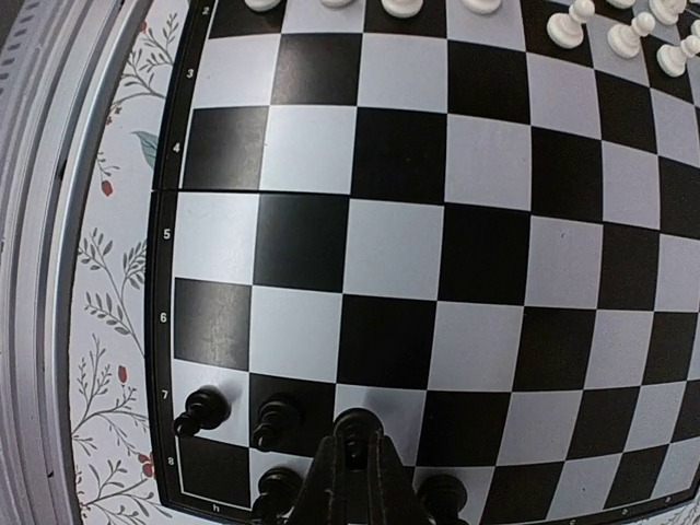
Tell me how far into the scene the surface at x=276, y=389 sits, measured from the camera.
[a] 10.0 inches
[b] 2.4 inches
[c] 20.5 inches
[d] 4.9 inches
d

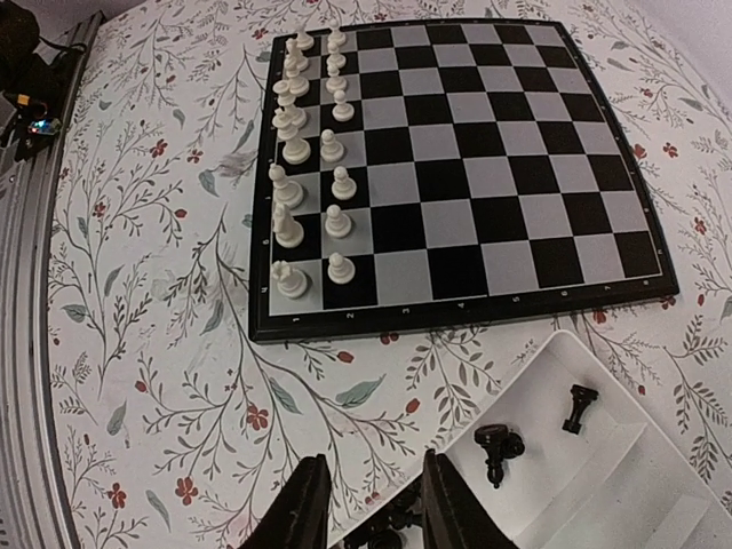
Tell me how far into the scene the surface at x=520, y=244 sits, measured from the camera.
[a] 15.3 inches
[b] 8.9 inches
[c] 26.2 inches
b

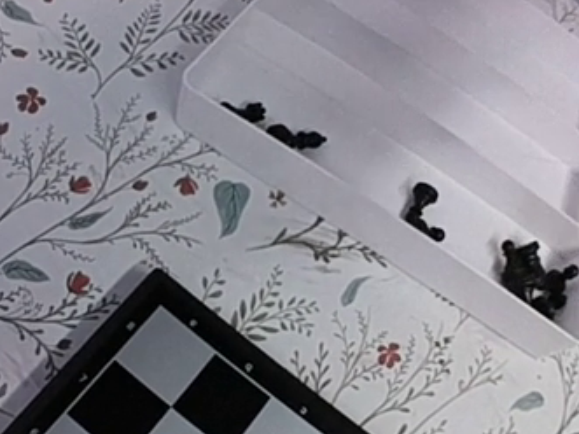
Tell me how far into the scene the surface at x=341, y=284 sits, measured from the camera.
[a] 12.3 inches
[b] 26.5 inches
a

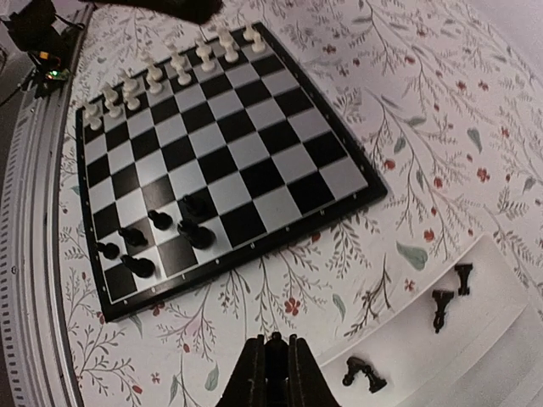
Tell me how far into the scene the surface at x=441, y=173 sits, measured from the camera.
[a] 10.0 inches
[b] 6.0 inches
a

